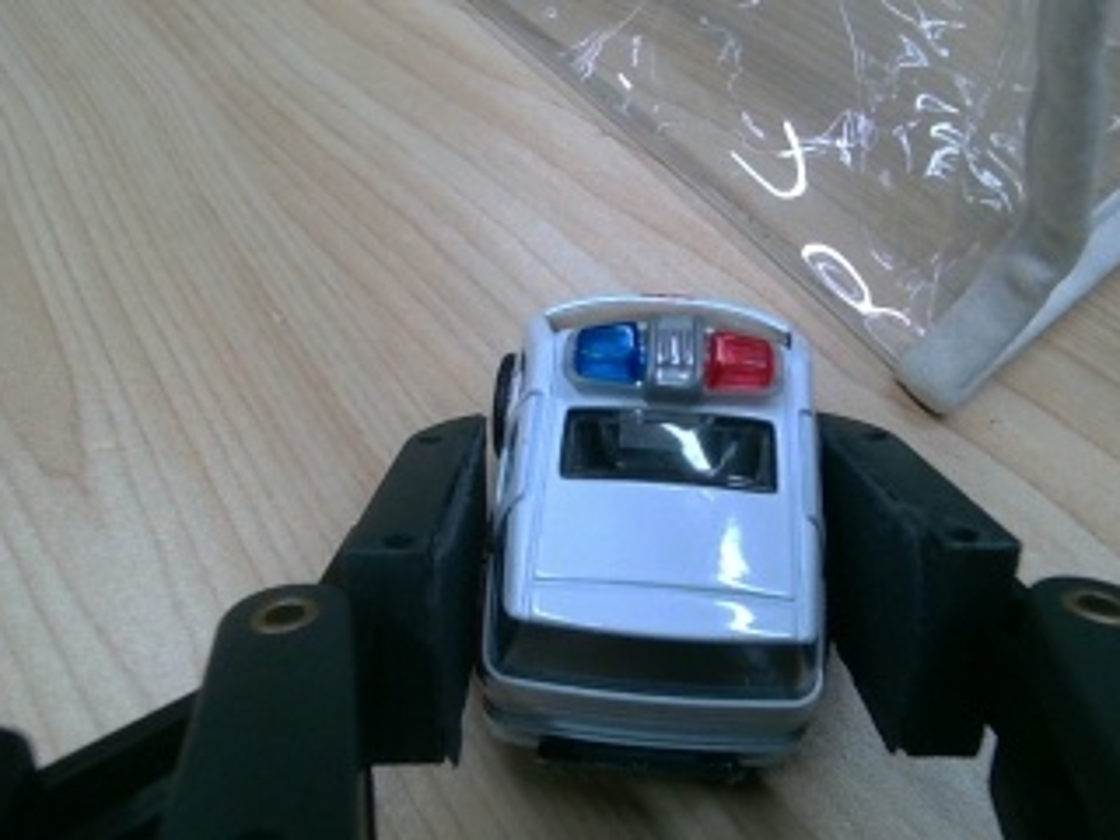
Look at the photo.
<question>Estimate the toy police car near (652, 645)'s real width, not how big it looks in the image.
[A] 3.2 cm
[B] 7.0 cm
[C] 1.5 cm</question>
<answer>[A] 3.2 cm</answer>
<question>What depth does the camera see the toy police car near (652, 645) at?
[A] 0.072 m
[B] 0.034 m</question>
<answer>[A] 0.072 m</answer>
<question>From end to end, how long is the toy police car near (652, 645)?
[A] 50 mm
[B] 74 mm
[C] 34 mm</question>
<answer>[A] 50 mm</answer>
